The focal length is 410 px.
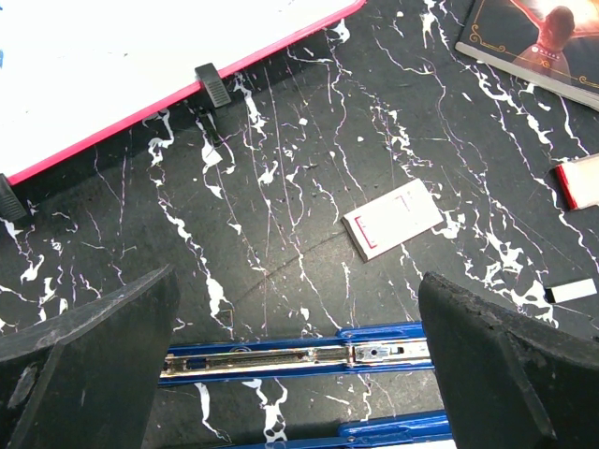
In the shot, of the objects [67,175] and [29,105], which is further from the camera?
[67,175]

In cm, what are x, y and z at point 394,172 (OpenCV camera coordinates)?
(7.7, -4.2, 32.9)

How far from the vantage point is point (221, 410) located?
0.286 m

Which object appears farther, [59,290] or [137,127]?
[137,127]

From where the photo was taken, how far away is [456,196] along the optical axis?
12.87 inches

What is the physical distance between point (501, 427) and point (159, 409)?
10.20 inches

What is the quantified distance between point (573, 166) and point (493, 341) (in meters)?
0.314

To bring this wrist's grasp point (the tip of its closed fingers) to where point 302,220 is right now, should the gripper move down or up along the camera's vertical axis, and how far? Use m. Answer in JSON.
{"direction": "up", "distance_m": 0.022}

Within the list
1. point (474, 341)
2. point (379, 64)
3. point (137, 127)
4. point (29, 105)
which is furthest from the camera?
point (379, 64)

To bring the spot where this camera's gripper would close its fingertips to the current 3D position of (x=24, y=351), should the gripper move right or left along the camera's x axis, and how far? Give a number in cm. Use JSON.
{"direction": "left", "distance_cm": 4.8}

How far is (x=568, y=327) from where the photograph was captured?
31.1 cm

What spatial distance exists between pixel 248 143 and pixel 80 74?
0.124 metres

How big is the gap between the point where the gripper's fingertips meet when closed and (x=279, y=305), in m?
0.160

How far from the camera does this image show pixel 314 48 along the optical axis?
0.347 m

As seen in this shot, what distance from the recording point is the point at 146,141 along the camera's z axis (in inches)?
12.72

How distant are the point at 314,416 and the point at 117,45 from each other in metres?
0.286

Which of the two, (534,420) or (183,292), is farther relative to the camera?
(183,292)

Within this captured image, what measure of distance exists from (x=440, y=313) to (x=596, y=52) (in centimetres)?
35.0

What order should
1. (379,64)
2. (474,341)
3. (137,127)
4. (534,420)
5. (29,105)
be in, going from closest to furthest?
(534,420) < (474,341) < (29,105) < (137,127) < (379,64)

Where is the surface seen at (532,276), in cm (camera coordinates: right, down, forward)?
(18.5, 4.1, 31.7)

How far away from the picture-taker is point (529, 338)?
82 mm

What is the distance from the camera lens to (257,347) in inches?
11.19

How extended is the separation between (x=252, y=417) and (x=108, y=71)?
0.256 metres

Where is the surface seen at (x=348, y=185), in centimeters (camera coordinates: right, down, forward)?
(3.9, -3.1, 32.4)

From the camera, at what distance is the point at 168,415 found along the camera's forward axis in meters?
0.284

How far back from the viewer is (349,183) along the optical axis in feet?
1.065

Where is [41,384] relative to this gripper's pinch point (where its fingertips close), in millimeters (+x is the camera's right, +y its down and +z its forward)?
(-46, 10, -76)
